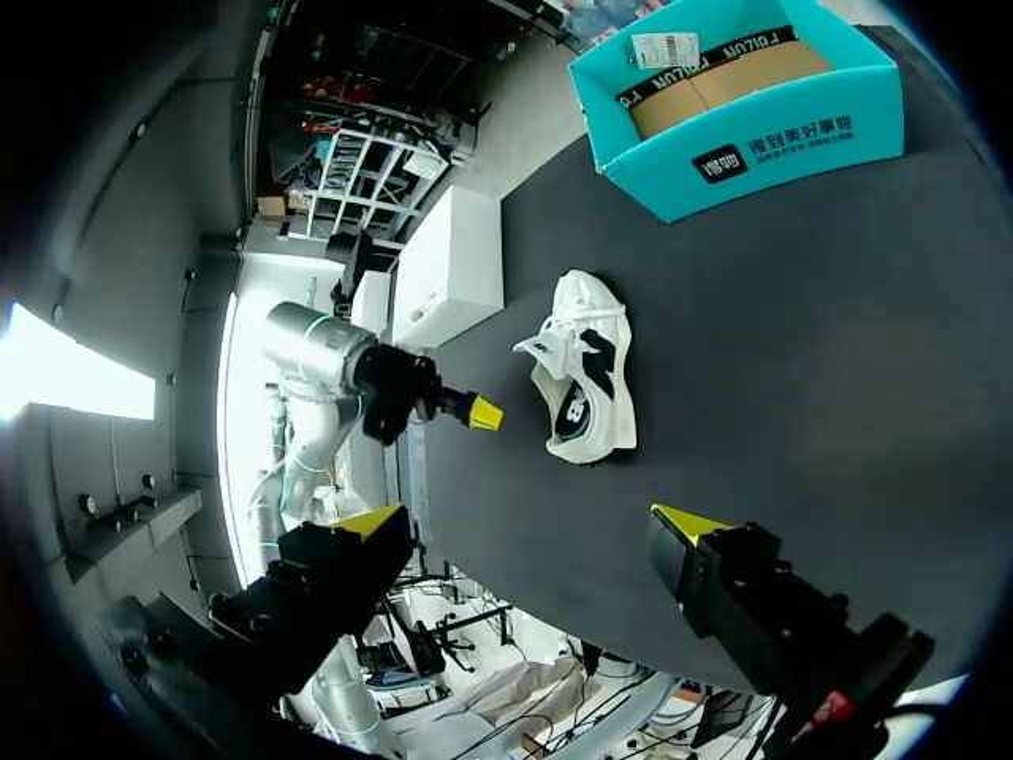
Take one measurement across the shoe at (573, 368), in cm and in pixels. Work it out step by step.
Real size ~ 13.9 cm
Edges: (534, 382), (627, 351)
Apparent size = sqrt((627 - 534)**2 + (382 - 351)**2) = 98 px
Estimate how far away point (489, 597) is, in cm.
205.4
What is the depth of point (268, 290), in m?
3.528
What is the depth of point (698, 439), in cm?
37.4
